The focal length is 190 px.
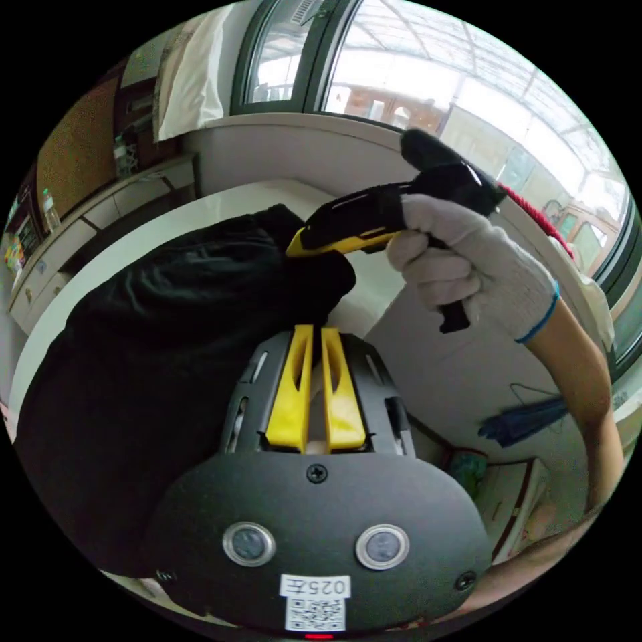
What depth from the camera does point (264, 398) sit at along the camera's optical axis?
73 millimetres

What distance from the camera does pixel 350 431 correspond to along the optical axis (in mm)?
63

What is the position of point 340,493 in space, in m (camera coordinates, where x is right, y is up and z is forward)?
(0.005, -0.046, 0.039)

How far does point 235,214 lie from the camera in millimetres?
330

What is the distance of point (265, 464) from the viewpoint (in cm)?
4.6

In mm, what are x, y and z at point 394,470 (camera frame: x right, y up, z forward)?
(21, -43, 44)

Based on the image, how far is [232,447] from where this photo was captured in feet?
0.184

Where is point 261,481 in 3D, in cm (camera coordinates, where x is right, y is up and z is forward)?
(-1.8, -4.5, 4.2)

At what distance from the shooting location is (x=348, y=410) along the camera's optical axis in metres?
0.070

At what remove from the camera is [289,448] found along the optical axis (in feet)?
0.195

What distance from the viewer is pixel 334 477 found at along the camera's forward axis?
44mm

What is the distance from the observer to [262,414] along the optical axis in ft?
0.218
